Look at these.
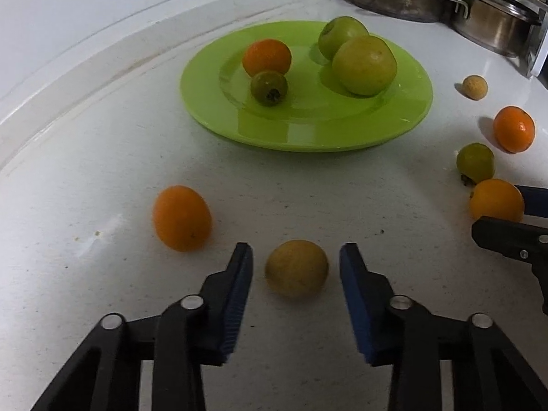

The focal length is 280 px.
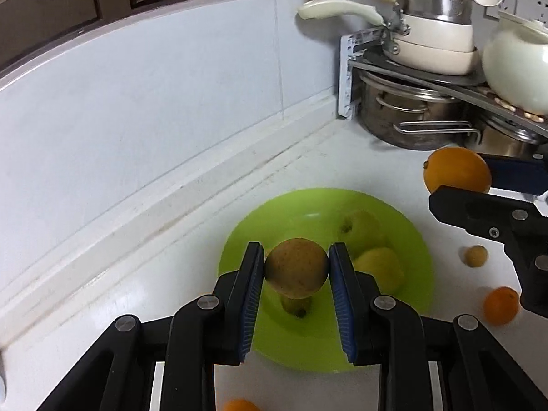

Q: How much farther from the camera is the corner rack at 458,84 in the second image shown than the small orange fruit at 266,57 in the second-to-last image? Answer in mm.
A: 140
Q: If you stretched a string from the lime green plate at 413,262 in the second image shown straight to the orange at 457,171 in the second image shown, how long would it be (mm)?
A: 183
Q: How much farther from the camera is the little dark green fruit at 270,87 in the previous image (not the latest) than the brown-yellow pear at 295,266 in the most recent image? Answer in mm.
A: 86
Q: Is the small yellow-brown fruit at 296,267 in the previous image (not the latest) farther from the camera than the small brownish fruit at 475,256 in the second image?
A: No
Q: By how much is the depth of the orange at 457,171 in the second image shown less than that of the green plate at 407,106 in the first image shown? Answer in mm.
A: 82
